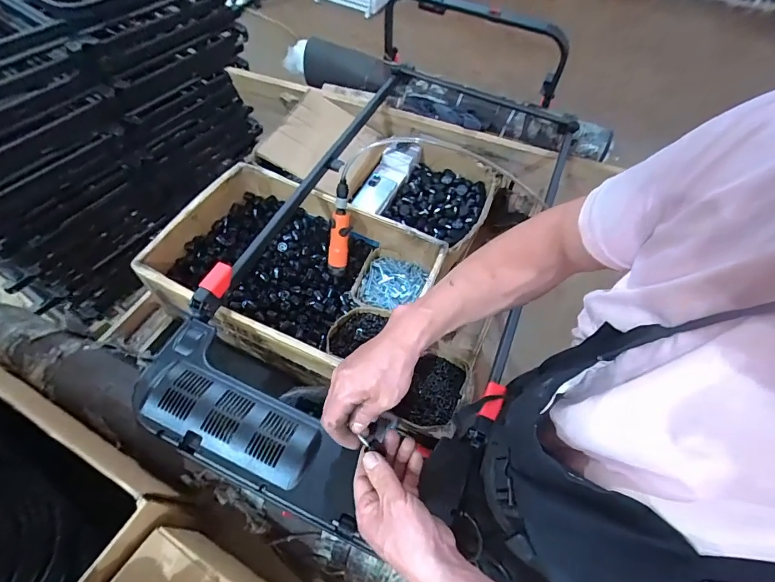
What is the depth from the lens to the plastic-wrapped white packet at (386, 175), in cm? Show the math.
Edge pixels: (410, 144), (366, 211)
True size parallel to the image plane ≈ 21.4 cm
Size in the image = sqrt((410 - 366)^2 + (211 - 144)^2) = 80 px
Focal length ≈ 410 px
Depth = focal length * true size / size in the image = 410 * 21.4 / 80 = 109.7 cm
